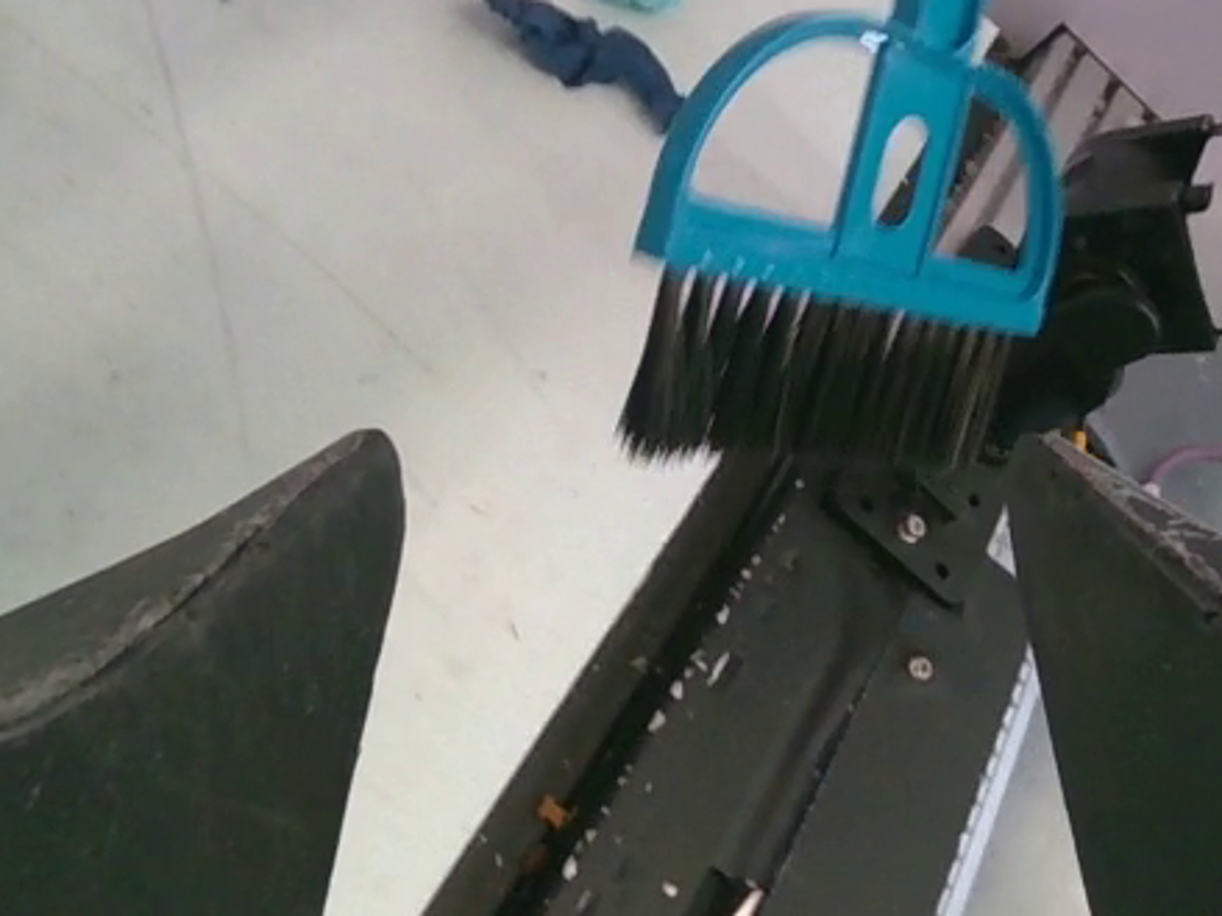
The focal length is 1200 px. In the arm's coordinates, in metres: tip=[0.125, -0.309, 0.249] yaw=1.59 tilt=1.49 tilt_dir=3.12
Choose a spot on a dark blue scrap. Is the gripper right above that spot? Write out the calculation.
Dark blue scrap: at (569, 43)
Going straight down, the gripper lands at: (280, 823)
Error right in the image ≈ 0.053 m
Error up in the image ≈ 0.308 m
Image right, in the arm's axes = (cos(yaw), sin(yaw)) = (cos(1.59), sin(1.59)) = (-0.019, 1.000)
Image up, in the arm's axes = (-sin(yaw), cos(yaw)) = (-1.000, -0.019)
Move = error right × image right + error up × image up = 0.053 × (-0.019, 1.000) + 0.308 × (-1.000, -0.019) = (-0.309, 0.047) m
New position = tip + move = (0.125, -0.309) + (-0.309, 0.047) = (-0.184, -0.262) m
Distance to move = √((-0.309)² + 0.047²) = 0.313 m
Lined up (within 0.02 m)? 0.313 ≥ 0.02, so no
